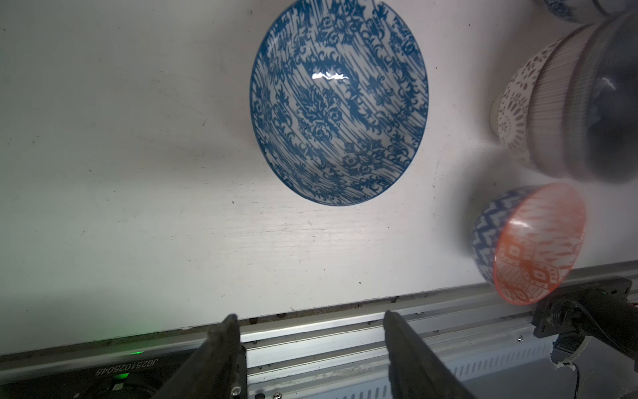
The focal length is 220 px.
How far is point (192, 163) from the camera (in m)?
0.17
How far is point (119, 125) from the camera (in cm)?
15.8
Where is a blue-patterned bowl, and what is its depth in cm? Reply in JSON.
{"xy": [338, 99], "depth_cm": 18.3}
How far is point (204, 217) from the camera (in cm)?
18.6
